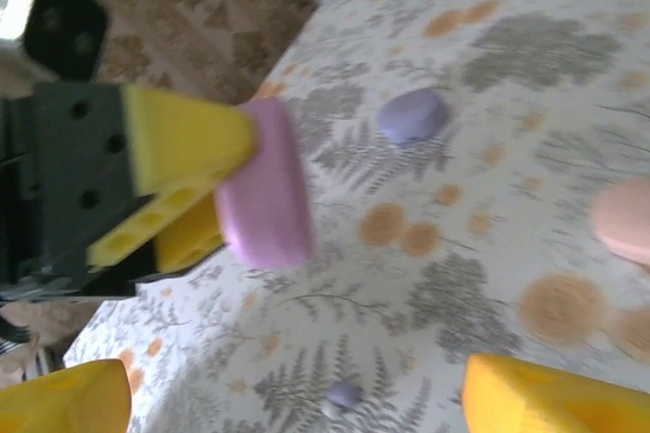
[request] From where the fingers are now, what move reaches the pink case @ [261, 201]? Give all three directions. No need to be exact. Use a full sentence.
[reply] The move that takes the tool tip to the pink case @ [261, 201], in its own frame, is 1 centimeter to the left, 1 centimeter up and 6 centimeters forward.
